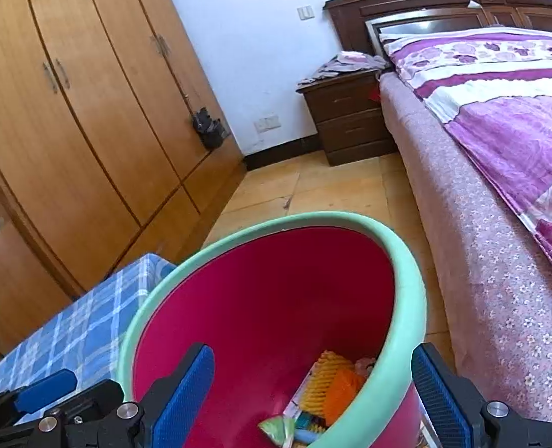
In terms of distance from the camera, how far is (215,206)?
5.951 feet

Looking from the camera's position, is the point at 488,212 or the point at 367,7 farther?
the point at 367,7

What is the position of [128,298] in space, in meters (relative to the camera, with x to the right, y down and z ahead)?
(-0.197, 0.091, 0.369)

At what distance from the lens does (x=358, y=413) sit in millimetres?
111

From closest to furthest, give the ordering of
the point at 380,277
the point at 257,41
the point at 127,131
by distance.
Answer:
1. the point at 380,277
2. the point at 127,131
3. the point at 257,41

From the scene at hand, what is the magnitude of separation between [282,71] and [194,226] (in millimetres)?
1147

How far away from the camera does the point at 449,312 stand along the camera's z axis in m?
0.44

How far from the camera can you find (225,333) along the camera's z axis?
32.4cm

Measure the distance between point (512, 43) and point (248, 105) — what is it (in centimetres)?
171.5

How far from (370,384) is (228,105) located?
2205mm

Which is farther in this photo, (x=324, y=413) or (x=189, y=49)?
(x=189, y=49)

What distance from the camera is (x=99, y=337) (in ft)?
1.06

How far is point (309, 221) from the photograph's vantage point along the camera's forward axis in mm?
280

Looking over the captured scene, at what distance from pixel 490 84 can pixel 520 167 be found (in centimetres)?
57.2

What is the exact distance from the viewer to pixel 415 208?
119.2 centimetres

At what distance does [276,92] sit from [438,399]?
6.957 feet

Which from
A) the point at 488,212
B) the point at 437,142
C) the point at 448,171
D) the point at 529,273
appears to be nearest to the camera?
the point at 529,273

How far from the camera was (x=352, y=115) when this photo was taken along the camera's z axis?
1620 mm

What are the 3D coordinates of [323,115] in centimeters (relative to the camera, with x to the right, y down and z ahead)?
(25.2, -61.6, 165.7)

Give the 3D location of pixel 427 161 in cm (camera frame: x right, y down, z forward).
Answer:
(32.7, -14.7, 61.9)

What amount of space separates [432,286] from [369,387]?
0.83 metres

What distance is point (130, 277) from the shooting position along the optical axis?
1.367ft

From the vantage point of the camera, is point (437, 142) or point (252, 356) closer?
point (252, 356)
